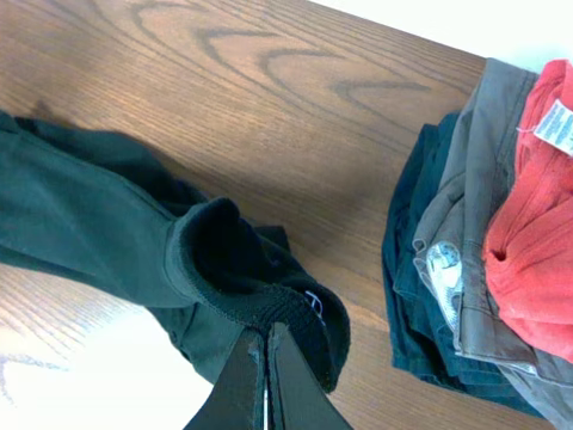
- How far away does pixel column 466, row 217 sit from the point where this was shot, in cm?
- 32.6 centimetres
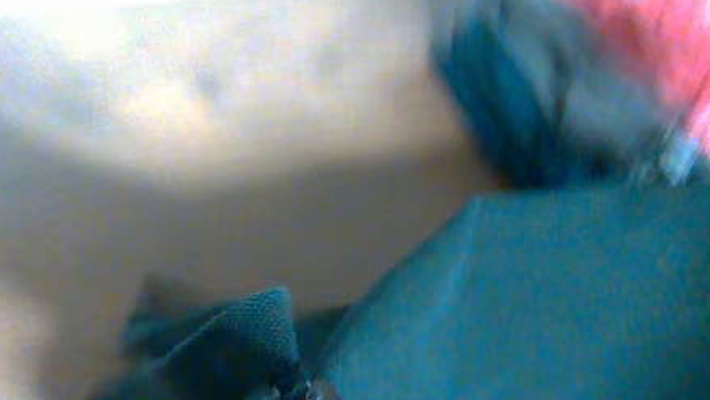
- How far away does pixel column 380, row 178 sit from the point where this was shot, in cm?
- 41.0 centimetres
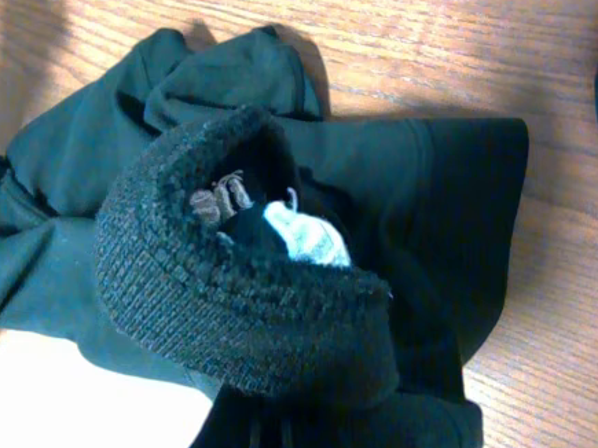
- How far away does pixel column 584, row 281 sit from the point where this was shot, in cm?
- 25.1 centimetres
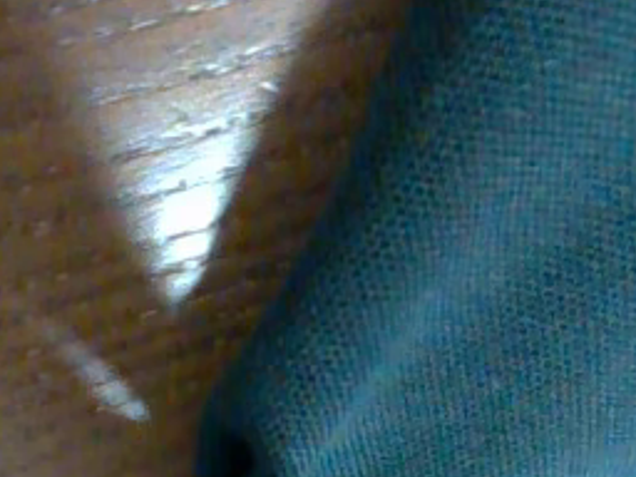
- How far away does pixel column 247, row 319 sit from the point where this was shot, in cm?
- 8.2 centimetres
